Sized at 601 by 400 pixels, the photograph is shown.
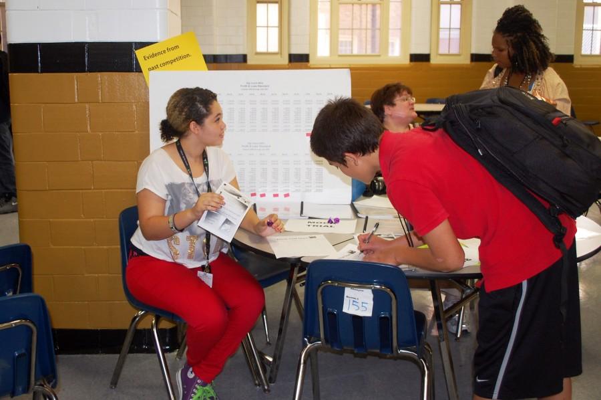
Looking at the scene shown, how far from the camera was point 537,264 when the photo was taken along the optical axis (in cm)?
158

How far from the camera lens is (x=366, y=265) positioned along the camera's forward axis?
5.63ft

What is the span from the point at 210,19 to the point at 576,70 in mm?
6011

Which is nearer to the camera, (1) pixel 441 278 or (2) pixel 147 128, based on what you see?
(1) pixel 441 278

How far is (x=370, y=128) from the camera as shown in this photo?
1.71 metres

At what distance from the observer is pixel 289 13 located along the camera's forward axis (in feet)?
30.9

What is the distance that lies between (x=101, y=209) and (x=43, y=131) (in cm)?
45

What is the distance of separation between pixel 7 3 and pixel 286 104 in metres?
1.36

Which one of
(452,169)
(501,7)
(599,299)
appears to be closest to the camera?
(452,169)

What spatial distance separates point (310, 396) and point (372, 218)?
2.75ft

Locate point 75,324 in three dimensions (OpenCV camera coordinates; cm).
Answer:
(-115, 63, 294)

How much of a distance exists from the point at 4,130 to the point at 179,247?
4.51 meters

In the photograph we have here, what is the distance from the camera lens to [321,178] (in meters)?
2.89

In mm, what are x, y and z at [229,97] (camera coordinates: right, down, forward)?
(-352, -508, 2855)

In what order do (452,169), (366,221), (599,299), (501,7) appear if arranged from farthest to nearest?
1. (501,7)
2. (599,299)
3. (366,221)
4. (452,169)

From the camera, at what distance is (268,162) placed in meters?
2.88

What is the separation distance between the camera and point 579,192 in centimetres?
145

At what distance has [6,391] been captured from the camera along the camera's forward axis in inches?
62.0

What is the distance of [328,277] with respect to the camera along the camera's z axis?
70.1 inches

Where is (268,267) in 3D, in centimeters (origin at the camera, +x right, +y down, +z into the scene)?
(-15, 32, 272)

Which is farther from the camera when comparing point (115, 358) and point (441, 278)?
point (115, 358)

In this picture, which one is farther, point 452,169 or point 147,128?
point 147,128

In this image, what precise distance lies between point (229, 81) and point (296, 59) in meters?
6.96
